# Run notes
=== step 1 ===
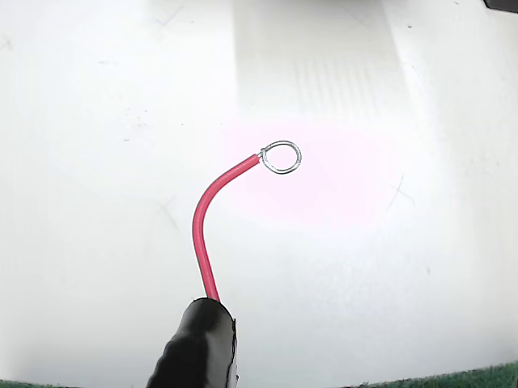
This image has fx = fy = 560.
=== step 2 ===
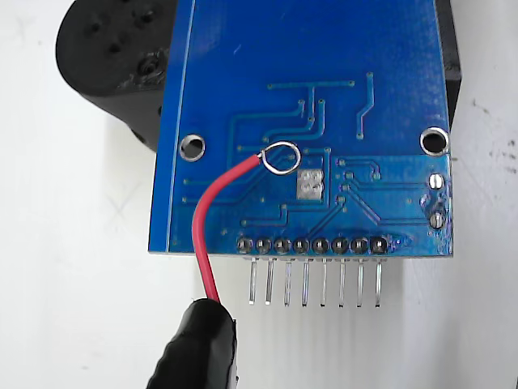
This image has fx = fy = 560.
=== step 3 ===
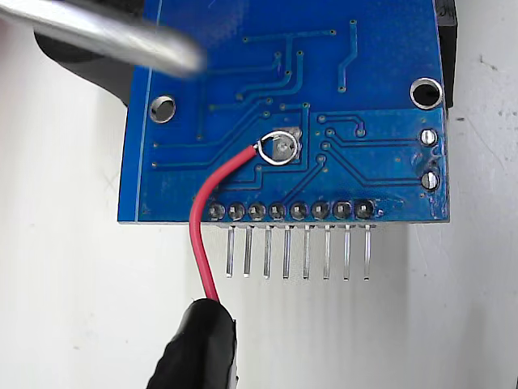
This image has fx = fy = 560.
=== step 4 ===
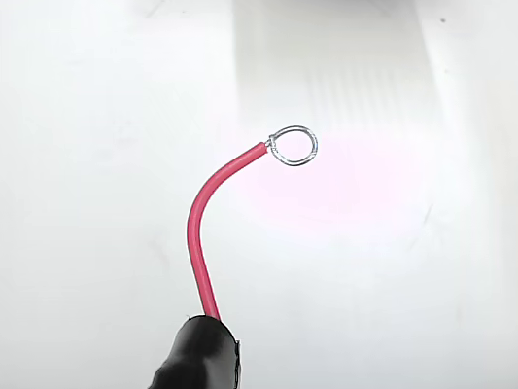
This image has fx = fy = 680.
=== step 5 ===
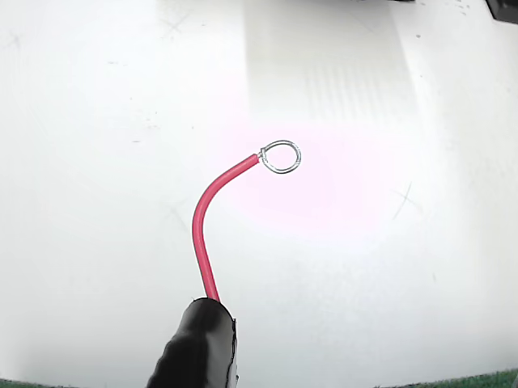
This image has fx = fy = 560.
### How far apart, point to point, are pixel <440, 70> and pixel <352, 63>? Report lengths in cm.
5.2 centimeters

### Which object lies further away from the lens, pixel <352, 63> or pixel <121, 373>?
Pixel <352, 63>

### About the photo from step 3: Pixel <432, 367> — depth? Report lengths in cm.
18.6 centimeters

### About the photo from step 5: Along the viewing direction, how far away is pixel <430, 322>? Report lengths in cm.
23.9 centimeters

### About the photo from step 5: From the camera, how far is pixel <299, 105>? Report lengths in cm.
28.3 centimeters

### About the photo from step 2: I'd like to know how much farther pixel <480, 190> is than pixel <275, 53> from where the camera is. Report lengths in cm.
4.5 centimeters

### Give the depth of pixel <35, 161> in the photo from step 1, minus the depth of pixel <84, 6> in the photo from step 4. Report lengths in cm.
-4.4 centimeters

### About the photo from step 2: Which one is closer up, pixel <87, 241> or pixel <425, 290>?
Pixel <425, 290>

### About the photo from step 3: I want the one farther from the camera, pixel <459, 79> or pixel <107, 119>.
Pixel <107, 119>

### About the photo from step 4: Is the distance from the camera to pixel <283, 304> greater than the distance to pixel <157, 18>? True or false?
False

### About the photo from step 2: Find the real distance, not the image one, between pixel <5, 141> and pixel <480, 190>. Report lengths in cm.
24.7 centimeters

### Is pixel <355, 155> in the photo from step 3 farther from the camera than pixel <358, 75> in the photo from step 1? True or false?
False

